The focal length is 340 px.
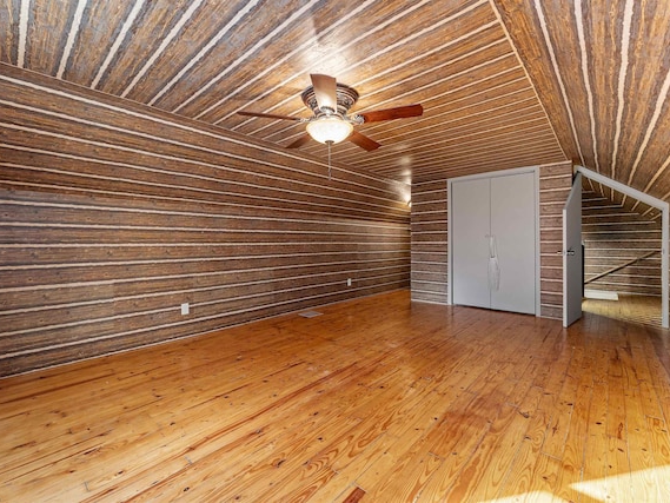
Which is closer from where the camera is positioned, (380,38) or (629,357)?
(380,38)

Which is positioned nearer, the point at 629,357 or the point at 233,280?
the point at 629,357

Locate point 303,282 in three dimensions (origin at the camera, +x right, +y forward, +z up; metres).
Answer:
(-0.51, 5.32, -0.49)

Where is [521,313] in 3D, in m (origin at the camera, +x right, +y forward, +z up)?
(2.64, 4.85, -0.89)

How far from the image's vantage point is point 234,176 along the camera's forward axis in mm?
3602

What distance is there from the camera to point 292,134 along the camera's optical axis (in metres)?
3.18

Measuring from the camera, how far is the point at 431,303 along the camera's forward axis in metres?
5.76

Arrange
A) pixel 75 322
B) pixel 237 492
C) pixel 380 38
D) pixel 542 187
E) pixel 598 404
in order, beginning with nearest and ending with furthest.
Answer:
pixel 237 492
pixel 380 38
pixel 598 404
pixel 75 322
pixel 542 187

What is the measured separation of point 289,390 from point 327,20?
232 cm

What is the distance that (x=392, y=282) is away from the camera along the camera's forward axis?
7.22 meters

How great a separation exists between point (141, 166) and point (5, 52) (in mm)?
1211

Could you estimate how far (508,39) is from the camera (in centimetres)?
179

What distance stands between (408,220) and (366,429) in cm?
599

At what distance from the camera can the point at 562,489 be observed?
147cm

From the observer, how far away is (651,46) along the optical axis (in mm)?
1390

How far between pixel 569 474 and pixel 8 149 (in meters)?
3.82

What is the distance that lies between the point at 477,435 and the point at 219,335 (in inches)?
117

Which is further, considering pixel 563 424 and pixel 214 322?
pixel 214 322

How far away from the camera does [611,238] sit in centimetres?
699

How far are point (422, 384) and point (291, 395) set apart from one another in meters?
0.98

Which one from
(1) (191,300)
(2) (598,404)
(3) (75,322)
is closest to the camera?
(2) (598,404)

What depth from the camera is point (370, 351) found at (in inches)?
130

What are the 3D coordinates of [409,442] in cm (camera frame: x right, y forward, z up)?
(40, 182, -102)
